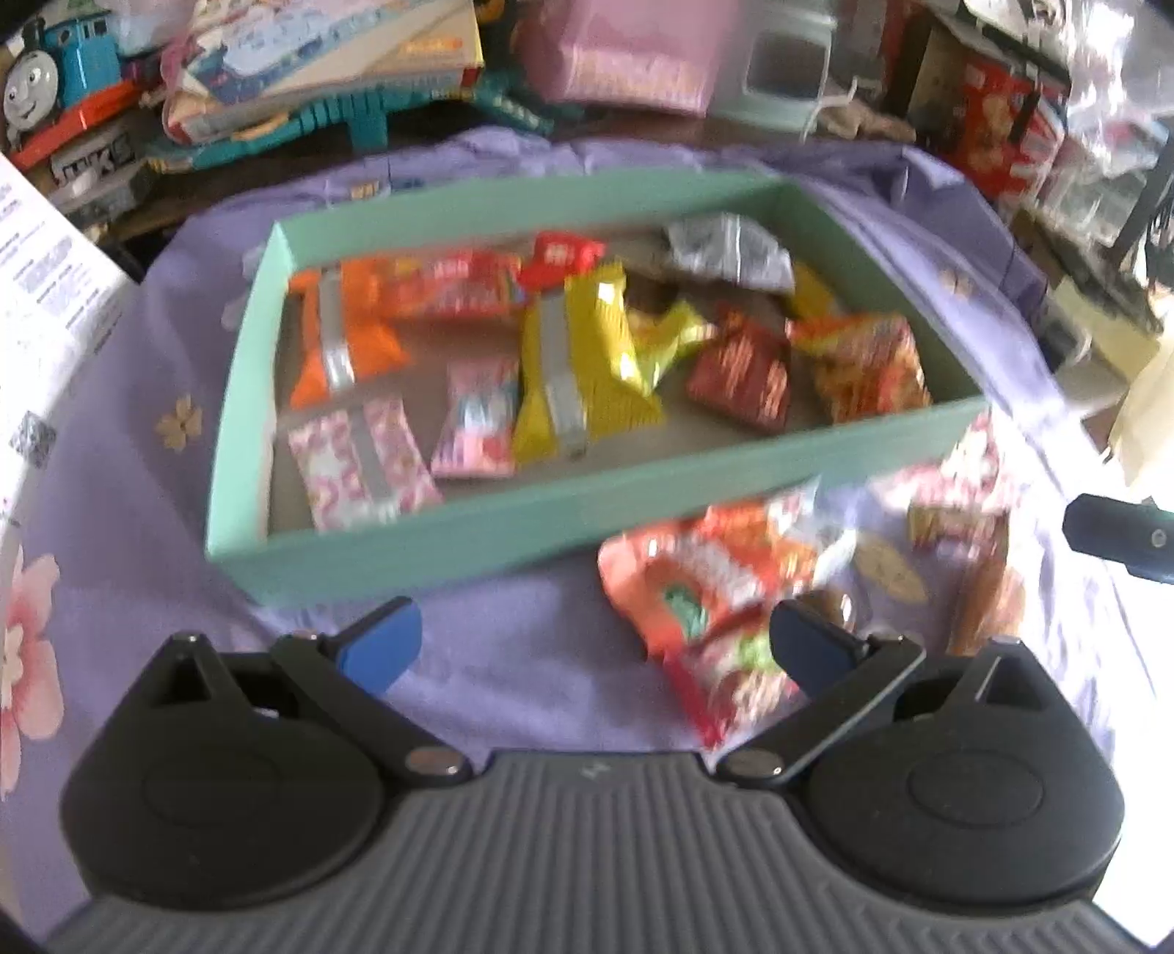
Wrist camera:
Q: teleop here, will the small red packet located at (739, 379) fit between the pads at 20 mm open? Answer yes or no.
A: no
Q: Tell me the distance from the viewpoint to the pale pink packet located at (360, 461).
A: Looks like 239 mm.
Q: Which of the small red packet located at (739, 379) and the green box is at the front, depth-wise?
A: The closer one is the green box.
